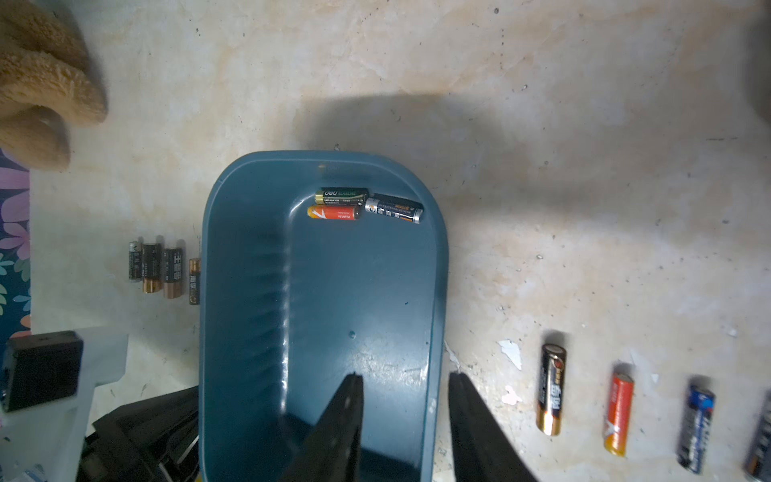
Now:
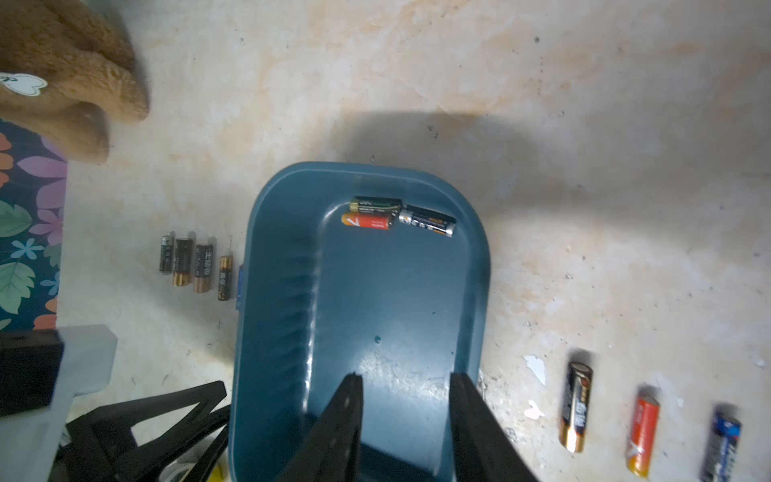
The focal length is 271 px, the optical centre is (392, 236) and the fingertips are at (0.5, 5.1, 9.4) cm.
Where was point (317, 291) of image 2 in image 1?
[288, 289]
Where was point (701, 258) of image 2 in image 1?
[670, 229]
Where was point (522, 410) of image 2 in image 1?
[499, 396]
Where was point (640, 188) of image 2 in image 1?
[607, 161]
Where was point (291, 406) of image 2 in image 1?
[268, 407]
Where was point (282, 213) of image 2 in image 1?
[241, 208]
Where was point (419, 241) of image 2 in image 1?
[386, 230]
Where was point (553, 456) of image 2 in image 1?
[532, 440]
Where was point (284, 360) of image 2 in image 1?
[258, 361]
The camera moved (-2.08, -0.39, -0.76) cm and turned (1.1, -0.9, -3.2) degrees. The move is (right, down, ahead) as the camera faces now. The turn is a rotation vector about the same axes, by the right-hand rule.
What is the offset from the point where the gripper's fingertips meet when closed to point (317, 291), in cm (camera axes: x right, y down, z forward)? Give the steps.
Match in image 1: (288, 289)
Lens distortion: small
Corrected for the turn = (288, 289) rotated by (-1.1, 0.9, 3.2) degrees = (290, 288)
Shift in x = 290 - 317 = -27 px
Pixels from centre = 290 - 392 = -102 px
Depth = (focal length * move right - pixels from centre * move ahead) / shift = (271 * (-2.08) - (-102) * (-0.76)) / (-27) = (-563.68 - 77.52) / (-27) = -641.2 / (-27) = 23.7 cm
Right of the camera ~ -6.6 cm
Down from the camera ~ 4.5 cm
Offset = (right, down, depth) - fingertips = (-6.6, 4.5, 23.7) - (0.5, 5.1, 9.4) = (-7.1, -0.6, 14.3) cm
Between the fingers? no
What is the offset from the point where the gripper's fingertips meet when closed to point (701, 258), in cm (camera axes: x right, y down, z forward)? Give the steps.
Match in image 1: (670, 229)
Lens distortion: small
Corrected for the turn = (670, 229) rotated by (-1.1, 0.9, 3.2) degrees = (679, 250)
Shift in x = 679 - 701 = -22 px
Pixels from centre = 679 - 392 = 287 px
Depth = (focal length * move right - pixels from centre * move ahead) / shift = (271 * (-2.08) - 287 * (-0.76)) / (-22) = (-563.68 - (-218.12)) / (-22) = -345.56 / (-22) = 15.7 cm
Right of the camera = (x - centre x) * depth / focal length = (701 - 392) * 15.7 / 271 = 17.9 cm
Down from the camera = (y - centre y) * depth / focal length = (258 - 236) * 15.7 / 271 = 1.3 cm
Offset = (right, down, depth) - fingertips = (17.9, 1.3, 15.7) - (0.5, 5.1, 9.4) = (17.4, -3.8, 6.3) cm
Between the fingers? no
